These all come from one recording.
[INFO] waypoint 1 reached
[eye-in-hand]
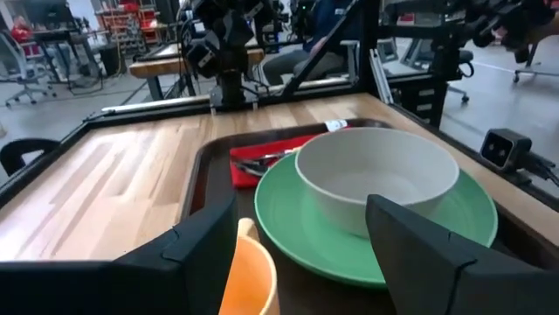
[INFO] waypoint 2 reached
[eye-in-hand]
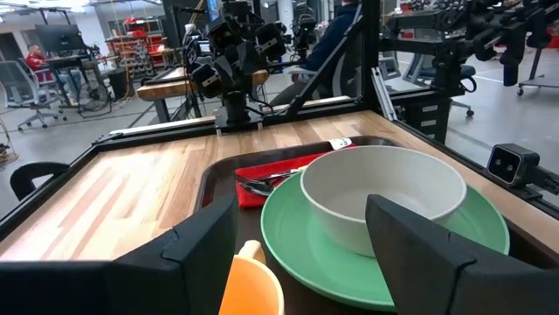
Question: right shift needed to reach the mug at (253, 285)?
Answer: no

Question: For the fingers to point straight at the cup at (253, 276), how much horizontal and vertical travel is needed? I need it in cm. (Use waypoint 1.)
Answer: 3.1 to the left, then 9.7 down

